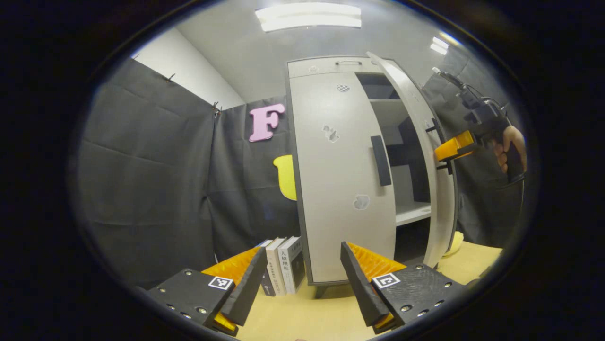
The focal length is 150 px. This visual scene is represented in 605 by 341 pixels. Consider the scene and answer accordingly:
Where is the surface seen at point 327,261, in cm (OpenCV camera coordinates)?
(7.8, 29.4, 37.1)

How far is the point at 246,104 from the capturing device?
3.680 feet

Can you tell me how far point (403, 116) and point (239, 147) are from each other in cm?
105.6

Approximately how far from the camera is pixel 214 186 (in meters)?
0.95

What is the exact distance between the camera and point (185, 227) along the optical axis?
2.166ft

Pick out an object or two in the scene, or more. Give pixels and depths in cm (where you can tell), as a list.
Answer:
- grey shoe cabinet (312,68): 48.9 cm
- black vertical handle (381,161): 35.2 cm
- table (302,312)

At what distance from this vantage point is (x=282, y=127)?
1.01 metres

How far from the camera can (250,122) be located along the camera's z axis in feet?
3.49

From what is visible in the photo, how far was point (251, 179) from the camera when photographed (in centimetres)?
96.1

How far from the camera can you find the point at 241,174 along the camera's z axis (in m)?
0.98

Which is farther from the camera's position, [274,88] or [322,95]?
[274,88]

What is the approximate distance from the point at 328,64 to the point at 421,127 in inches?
18.39

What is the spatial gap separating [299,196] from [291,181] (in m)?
0.49

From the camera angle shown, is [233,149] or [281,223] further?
[233,149]

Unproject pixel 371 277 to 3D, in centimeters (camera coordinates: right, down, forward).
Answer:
(4.9, 8.2, 7.2)

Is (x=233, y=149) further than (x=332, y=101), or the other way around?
(x=233, y=149)

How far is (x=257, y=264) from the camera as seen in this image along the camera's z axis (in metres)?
0.11

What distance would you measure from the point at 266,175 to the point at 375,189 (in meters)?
0.71
